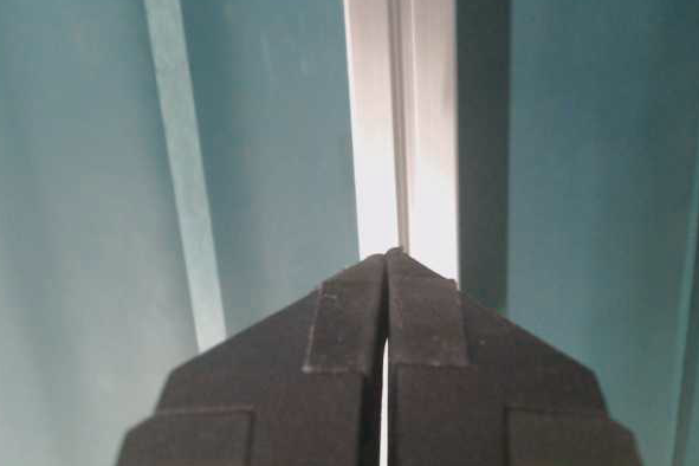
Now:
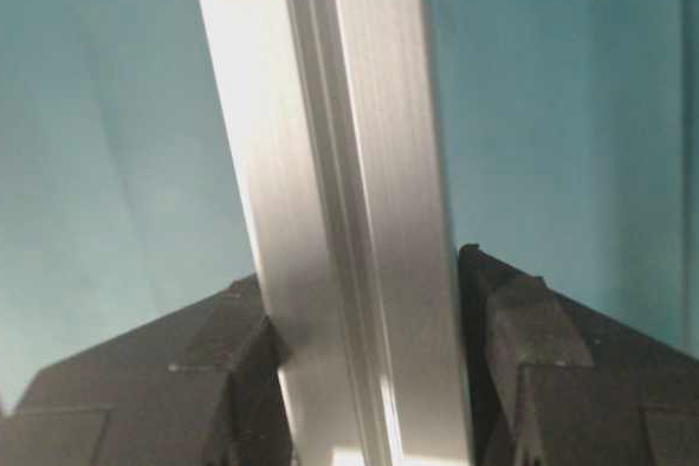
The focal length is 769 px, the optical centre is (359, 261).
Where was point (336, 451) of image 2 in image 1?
out of view
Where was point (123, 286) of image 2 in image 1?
out of view
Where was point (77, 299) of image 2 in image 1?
out of view
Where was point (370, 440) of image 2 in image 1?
out of view
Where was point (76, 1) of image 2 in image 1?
out of view
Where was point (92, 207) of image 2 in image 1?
out of view
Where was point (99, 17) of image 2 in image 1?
out of view
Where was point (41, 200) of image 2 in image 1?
out of view
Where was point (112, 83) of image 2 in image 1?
out of view
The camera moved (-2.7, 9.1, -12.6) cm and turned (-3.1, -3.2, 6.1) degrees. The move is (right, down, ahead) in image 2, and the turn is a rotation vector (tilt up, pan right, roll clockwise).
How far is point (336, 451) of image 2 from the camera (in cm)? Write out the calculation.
Match in image 1: out of view, so can't triangulate
Estimated depth: about 12.8 cm
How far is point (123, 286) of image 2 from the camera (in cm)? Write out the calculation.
Match in image 1: out of view, so can't triangulate
Estimated depth: about 46.8 cm
